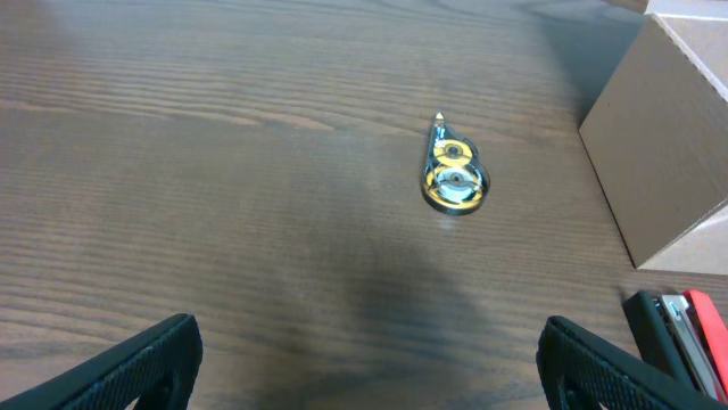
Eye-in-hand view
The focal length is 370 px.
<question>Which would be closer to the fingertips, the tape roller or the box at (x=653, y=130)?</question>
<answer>The tape roller</answer>
